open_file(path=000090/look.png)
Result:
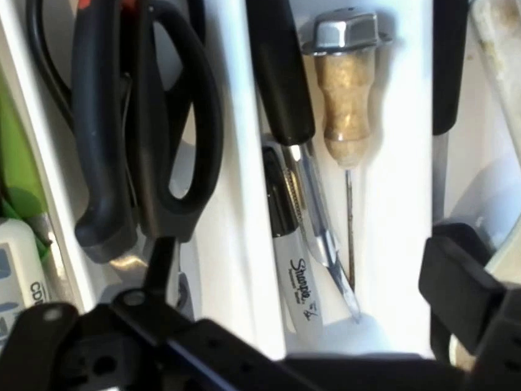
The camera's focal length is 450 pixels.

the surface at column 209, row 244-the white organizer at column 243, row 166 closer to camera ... The white organizer at column 243, row 166
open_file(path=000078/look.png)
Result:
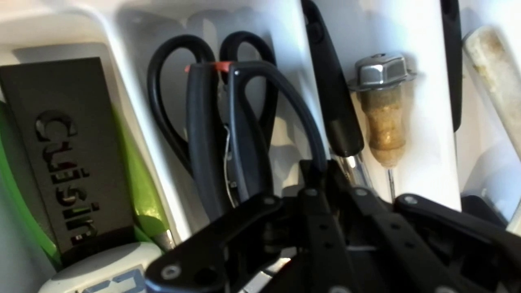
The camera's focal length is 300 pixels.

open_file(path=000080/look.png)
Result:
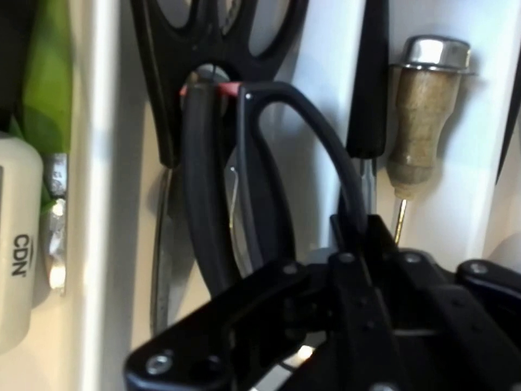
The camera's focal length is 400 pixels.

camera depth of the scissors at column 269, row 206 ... 15.2 centimeters
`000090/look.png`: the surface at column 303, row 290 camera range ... 28.2 centimeters
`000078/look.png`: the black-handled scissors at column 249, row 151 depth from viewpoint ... 15.1 centimeters
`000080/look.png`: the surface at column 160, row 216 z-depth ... 18.0 centimeters
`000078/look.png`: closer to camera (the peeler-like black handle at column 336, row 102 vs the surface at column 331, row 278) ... The surface at column 331, row 278
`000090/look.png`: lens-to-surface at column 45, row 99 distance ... 18.0 centimeters
